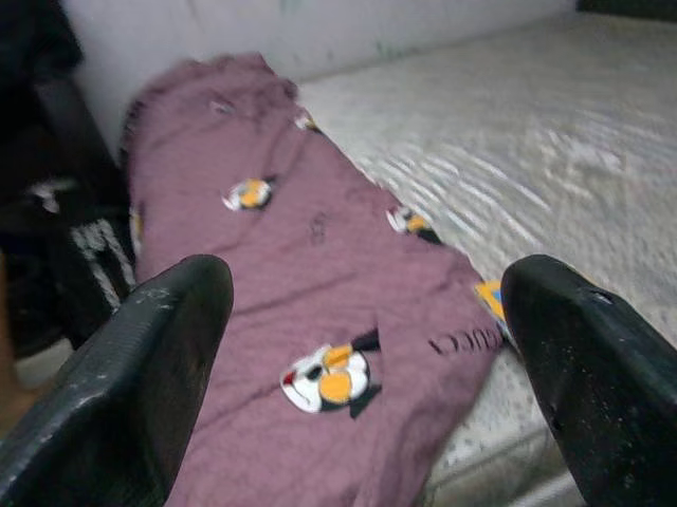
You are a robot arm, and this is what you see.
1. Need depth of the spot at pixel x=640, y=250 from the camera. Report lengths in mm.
593 mm.
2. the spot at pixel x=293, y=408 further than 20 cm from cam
Yes.
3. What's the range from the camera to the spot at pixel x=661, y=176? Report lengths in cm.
72.4 cm.
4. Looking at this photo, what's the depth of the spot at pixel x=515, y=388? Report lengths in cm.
45.7 cm.
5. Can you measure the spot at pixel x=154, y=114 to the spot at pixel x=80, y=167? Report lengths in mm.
242 mm.
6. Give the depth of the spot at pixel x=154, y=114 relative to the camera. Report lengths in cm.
113.6 cm.
